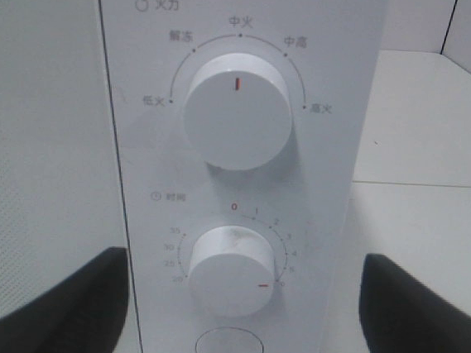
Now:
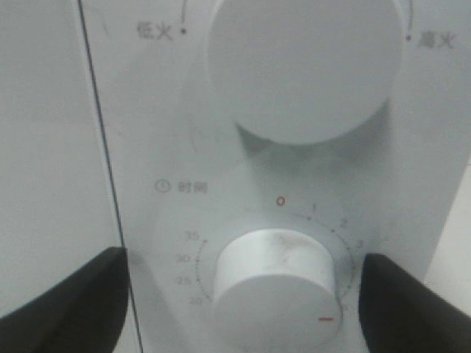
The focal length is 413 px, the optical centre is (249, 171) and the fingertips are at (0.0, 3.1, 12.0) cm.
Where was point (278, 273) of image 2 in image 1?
[230, 253]
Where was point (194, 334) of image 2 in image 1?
[176, 306]
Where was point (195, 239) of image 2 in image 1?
[177, 233]
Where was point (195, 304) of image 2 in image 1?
[177, 281]
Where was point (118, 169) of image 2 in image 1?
[127, 185]
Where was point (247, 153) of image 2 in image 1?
[210, 174]
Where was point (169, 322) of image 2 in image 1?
[158, 297]
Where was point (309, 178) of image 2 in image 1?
[251, 191]
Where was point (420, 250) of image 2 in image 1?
[330, 241]
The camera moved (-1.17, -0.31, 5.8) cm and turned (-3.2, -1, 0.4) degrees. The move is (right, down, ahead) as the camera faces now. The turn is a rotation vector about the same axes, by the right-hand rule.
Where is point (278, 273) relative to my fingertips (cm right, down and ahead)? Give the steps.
Same point in image 1: (230, 253)
Lens distortion: small
With the camera's turn undone = (230, 253) rotated by (3.2, 1, -0.4) degrees = (238, 229)
Disparity in y = 229 - 273 = -44 px
Pixels from centre = 229 - 171 = 58 px
Depth = (focal length * move down - pixels from centre * move ahead) / disparity = (413 * (-0.31) - 58 * 5.8) / (-44) = (-128.03 - 336.4) / (-44) = -464.43 / (-44) = 10.6 cm
Right of the camera = (x - centre x) * depth / focal length = (278 - 249) * 10.6 / 413 = 0.7 cm
Down from the camera = (y - centre y) * depth / focal length = (273 - 171) * 10.6 / 413 = 2.6 cm
Offset = (right, down, depth) - fingertips = (0.7, 2.6, 10.6) - (0.0, 3.1, 12.0) = (0.7, -0.5, -1.4) cm
Would the fingertips close on that exact spot? maybe
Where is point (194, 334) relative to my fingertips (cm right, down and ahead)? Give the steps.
Same point in image 1: (176, 306)
Lens distortion: small
With the camera's turn undone = (176, 306) rotated by (3.2, 1, -0.4) degrees = (185, 281)
Disparity in y = 281 - 334 = -53 px
Pixels from centre = 281 - 171 = 110 px
Depth = (focal length * move down - pixels from centre * move ahead) / disparity = (413 * (-0.31) - 110 * 5.8) / (-53) = (-128.03 - 638) / (-53) = -766.03 / (-53) = 14.5 cm
Right of the camera = (x - centre x) * depth / focal length = (194 - 249) * 14.5 / 413 = -1.9 cm
Down from the camera = (y - centre y) * depth / focal length = (334 - 171) * 14.5 / 413 = 5.7 cm
Offset = (right, down, depth) - fingertips = (-1.9, 5.7, 14.5) - (0.0, 3.1, 12.0) = (-1.9, 2.6, 2.5) cm
Would the fingertips close on that exact spot? no
